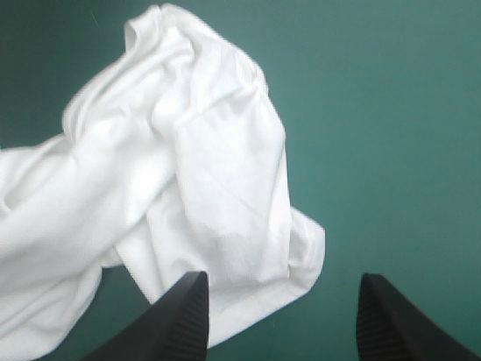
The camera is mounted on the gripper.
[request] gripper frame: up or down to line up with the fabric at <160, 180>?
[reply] down
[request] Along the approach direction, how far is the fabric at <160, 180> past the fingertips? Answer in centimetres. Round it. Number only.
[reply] 18
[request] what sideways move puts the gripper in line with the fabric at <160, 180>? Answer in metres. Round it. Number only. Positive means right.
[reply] -0.08
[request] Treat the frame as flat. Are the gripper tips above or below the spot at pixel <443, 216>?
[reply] below
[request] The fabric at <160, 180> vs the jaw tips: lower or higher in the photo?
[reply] higher
